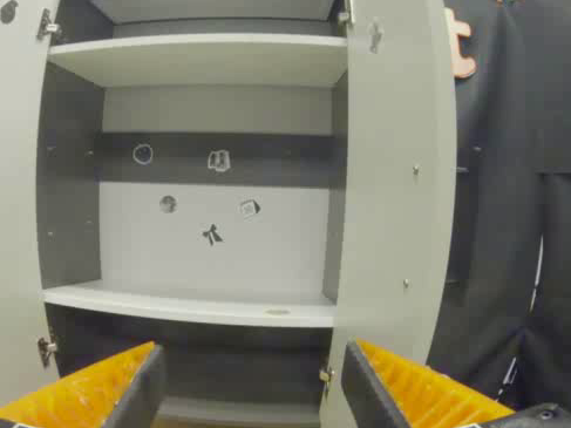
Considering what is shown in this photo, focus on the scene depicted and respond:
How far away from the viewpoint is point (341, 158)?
639 mm

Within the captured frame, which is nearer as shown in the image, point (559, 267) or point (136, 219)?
point (136, 219)

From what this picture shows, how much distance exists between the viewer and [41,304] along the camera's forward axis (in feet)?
1.62

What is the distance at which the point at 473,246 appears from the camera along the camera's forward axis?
1.09 metres

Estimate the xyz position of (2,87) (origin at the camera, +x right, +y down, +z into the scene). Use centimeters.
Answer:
(-37.6, -19.4, 37.3)

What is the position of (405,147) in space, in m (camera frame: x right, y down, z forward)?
(0.104, -0.064, 0.310)

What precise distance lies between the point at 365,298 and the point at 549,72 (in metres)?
1.12

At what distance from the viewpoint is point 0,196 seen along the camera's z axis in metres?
0.40

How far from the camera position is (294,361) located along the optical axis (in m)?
0.73

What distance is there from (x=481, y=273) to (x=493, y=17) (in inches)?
39.51

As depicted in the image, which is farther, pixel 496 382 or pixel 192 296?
pixel 496 382

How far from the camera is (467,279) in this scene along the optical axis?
43.37 inches

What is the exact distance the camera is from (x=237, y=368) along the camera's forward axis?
686mm

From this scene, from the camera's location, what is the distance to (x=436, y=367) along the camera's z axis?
44.45 inches

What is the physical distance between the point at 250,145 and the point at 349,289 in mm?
418

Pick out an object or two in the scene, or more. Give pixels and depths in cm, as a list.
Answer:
- cabinet [198, 124]: 73.8 cm

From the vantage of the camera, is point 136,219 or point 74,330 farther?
point 136,219

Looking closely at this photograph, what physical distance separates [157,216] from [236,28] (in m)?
0.49
